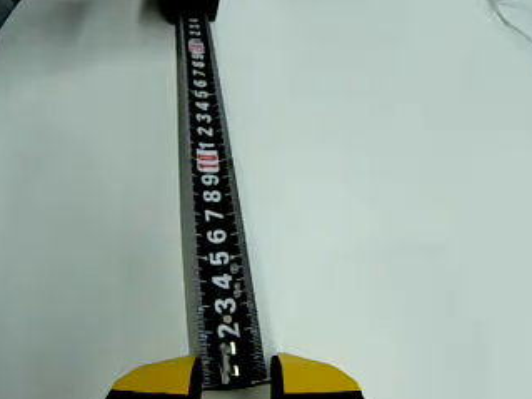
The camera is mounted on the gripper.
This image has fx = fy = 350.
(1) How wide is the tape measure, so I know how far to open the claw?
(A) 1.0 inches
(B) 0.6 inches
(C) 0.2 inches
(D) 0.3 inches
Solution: A
